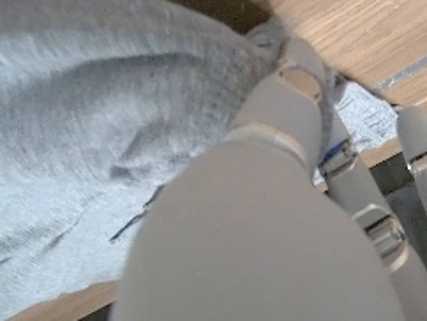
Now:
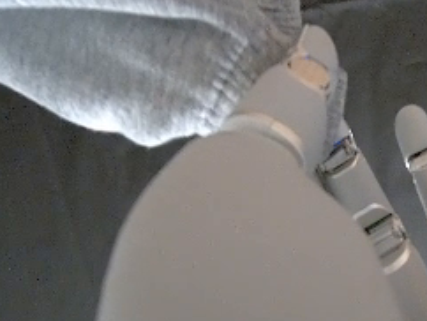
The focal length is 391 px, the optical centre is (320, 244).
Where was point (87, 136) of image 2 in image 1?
out of view
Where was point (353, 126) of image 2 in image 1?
out of view
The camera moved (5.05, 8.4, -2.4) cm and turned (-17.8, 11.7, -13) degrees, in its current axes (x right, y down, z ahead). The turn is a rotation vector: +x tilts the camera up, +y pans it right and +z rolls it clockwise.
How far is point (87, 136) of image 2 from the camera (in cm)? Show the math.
In image 1: out of view, so can't triangulate
Estimated depth ~ 68.0 cm
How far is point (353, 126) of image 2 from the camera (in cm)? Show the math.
In image 1: out of view, so can't triangulate
Estimated depth ~ 61.8 cm
